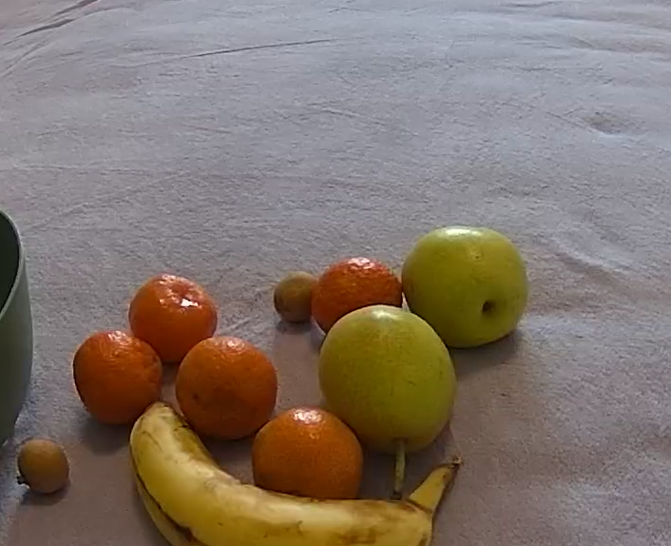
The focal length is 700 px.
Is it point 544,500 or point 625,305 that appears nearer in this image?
point 544,500

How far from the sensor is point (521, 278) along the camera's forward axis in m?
0.346

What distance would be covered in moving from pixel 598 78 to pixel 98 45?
1.941ft

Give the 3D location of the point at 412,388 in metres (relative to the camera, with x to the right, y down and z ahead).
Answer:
(0.032, 0.048, 0.295)

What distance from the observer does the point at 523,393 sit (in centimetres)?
33.3

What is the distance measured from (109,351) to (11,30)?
88.6cm

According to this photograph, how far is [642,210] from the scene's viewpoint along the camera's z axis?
456mm

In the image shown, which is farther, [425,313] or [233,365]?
[425,313]

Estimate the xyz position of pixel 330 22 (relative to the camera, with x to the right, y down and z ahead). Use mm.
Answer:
(-10, -300, 818)

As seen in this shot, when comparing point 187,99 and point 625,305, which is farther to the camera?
point 187,99

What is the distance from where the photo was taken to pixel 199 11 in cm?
91.2

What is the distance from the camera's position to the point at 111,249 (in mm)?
462

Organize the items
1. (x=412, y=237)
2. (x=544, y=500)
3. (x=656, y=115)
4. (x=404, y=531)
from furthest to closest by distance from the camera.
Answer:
(x=656, y=115)
(x=412, y=237)
(x=544, y=500)
(x=404, y=531)

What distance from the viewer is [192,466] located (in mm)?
279

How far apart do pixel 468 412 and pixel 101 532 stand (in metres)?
0.179

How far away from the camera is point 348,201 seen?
482 millimetres

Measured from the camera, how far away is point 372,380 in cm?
29.7

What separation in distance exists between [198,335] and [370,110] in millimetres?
309

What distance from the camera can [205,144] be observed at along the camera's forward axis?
576mm

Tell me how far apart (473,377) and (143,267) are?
0.722 feet

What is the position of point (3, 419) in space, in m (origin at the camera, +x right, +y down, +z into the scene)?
(-0.154, 0.062, 0.299)

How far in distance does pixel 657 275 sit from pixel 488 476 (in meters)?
0.183

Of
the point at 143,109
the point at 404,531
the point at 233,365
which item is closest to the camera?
the point at 404,531
